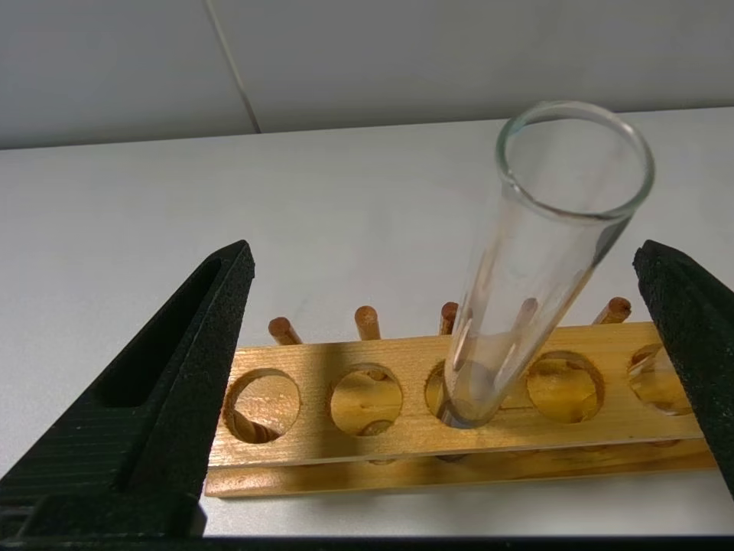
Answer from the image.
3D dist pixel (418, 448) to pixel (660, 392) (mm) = 72
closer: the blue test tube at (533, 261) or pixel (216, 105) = blue test tube at (533, 261)
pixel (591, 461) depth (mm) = 197
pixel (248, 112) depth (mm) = 328
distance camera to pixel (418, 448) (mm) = 137
